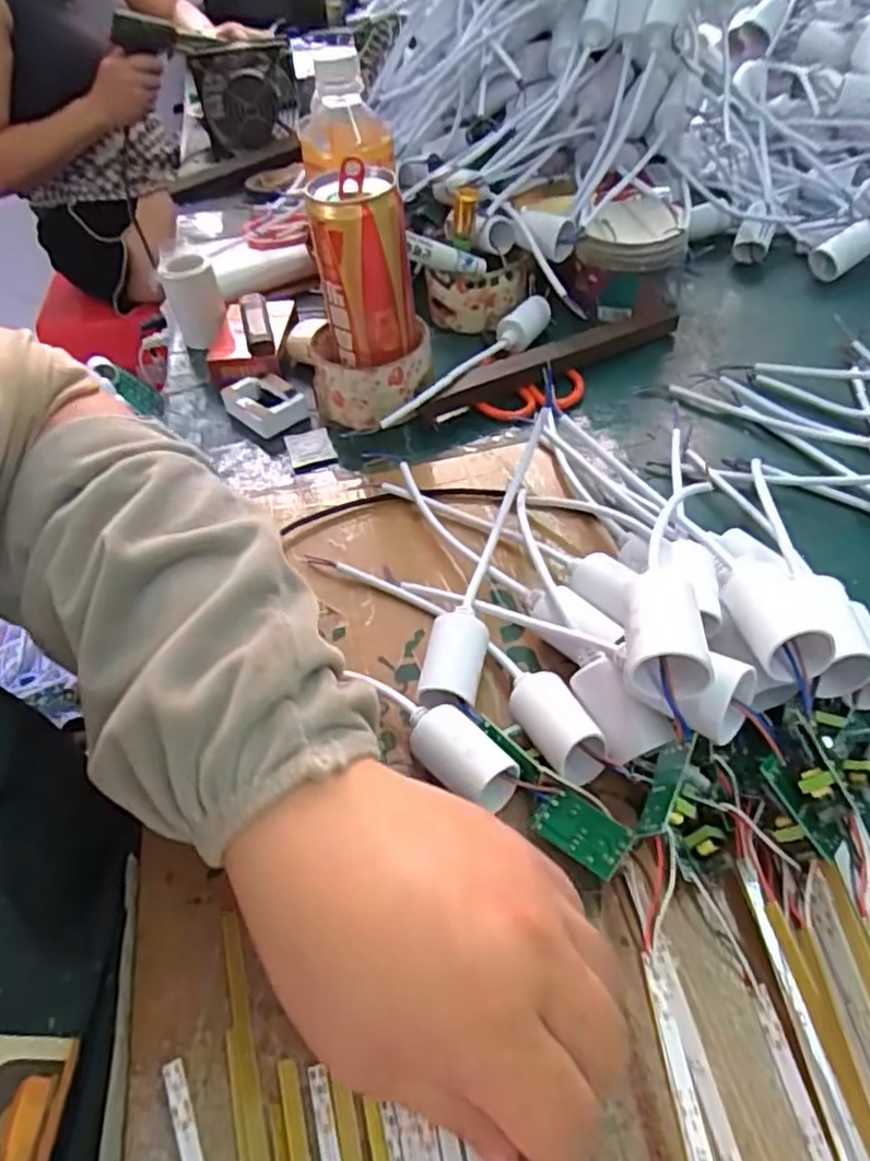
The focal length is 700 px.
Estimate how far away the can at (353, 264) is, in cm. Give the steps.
Edge pixels: (345, 161), (382, 366)
Real span ~ 13.6 cm
Span in the image = sqrt((382 - 345)**2 + (366 - 161)**2) = 208 px
Distance from the camera = focal length * real span / span in the image = 700 * 13.6 / 208 = 45.8 cm
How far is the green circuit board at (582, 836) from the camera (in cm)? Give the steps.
Edge pixels: (537, 797), (625, 858)
Real span ~ 4.2 cm
Span in the image = sqrt((625 - 537)**2 + (858 - 797)**2) = 107 px
Distance from the camera = focal length * real span / span in the image = 700 * 4.2 / 107 = 27.5 cm
